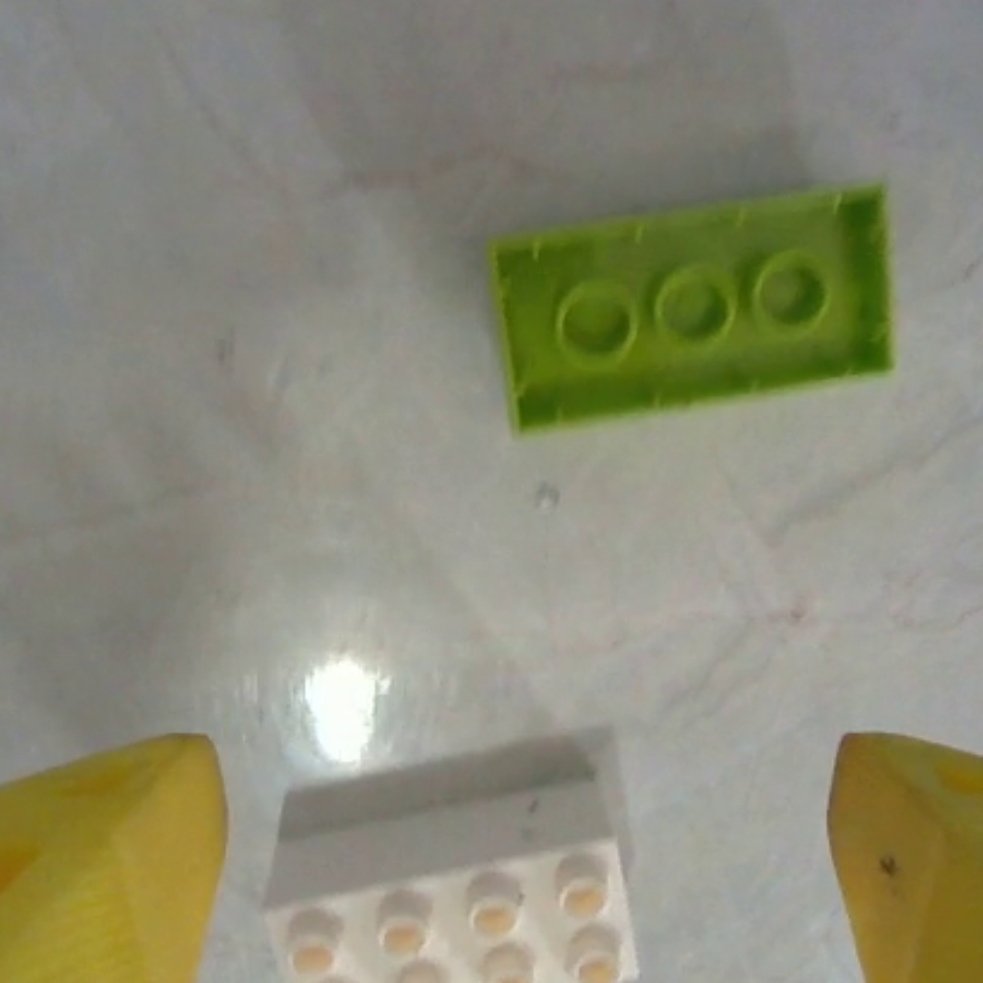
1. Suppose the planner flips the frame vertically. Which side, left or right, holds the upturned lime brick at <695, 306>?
right
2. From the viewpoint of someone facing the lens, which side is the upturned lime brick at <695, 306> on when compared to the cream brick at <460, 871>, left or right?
left
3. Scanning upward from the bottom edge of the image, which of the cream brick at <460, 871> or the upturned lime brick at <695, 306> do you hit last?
the upturned lime brick
